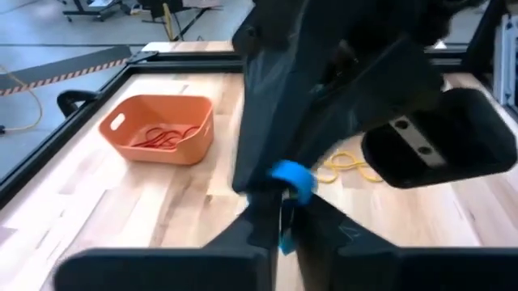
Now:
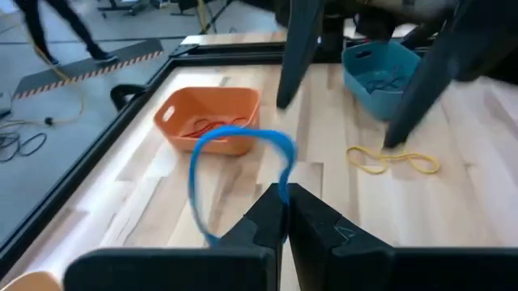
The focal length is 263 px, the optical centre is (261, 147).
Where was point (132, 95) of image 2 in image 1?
[82, 102]
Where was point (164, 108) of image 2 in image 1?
[113, 116]
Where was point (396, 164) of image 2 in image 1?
[346, 173]
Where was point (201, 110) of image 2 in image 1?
[154, 118]
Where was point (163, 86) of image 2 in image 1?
[117, 93]
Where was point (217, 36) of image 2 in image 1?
[180, 44]
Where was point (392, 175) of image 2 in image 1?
[342, 183]
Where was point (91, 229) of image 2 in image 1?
[18, 249]
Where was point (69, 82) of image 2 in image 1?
[26, 88]
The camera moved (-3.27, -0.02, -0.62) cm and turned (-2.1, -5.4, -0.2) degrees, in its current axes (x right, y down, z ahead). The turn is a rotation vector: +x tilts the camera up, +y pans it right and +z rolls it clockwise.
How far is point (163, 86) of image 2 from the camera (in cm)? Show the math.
In image 1: (117, 93)
Lens distortion: small
With the camera's turn undone = (117, 93) rotated by (2.1, 5.4, 0.2) degrees = (147, 85)
Disparity in x = 147 - 163 = -16 px
Pixels from centre = 147 - 261 = -114 px
Depth = (focal length * move right - pixels from centre * move ahead) / disparity = (263 * (-3.27) - (-114) * (-0.62)) / (-16) = (-860.01 - 70.68) / (-16) = -930.69 / (-16) = 58.2 cm
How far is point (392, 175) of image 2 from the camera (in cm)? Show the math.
In image 1: (342, 183)
Lens distortion: small
With the camera's turn undone = (342, 183) rotated by (2.1, 5.4, 0.2) degrees = (369, 175)
Disparity in x = 369 - 392 = -23 px
Pixels from centre = 369 - 261 = 108 px
Depth = (focal length * move right - pixels from centre * move ahead) / disparity = (263 * (-3.27) - 108 * (-0.62)) / (-23) = (-860.01 - (-66.96)) / (-23) = -793.05 / (-23) = 34.5 cm
